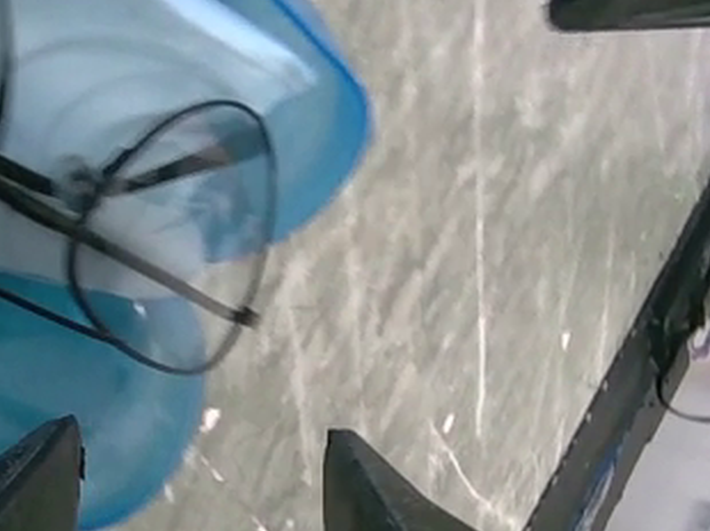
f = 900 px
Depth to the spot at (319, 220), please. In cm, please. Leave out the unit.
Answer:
24.8
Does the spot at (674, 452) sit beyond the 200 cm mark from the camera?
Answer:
No.
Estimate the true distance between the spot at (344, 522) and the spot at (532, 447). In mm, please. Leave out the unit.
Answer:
333
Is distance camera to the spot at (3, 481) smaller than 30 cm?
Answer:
Yes.
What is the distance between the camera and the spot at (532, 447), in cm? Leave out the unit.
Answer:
43.6
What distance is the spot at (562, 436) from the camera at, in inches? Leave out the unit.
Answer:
18.4
